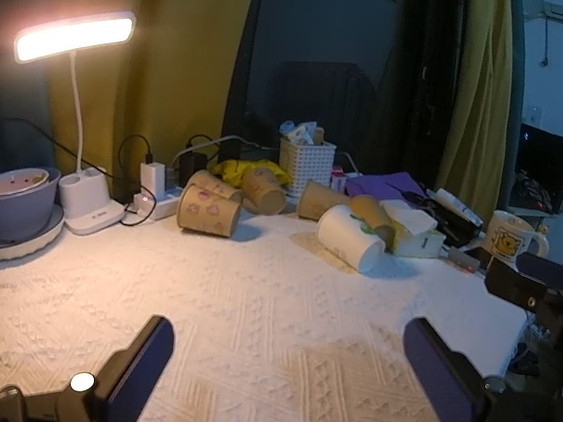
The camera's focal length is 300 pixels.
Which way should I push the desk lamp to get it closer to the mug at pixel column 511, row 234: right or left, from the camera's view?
Right.

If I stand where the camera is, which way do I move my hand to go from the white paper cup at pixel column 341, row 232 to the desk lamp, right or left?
Left.

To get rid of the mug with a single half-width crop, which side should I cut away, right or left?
Right.

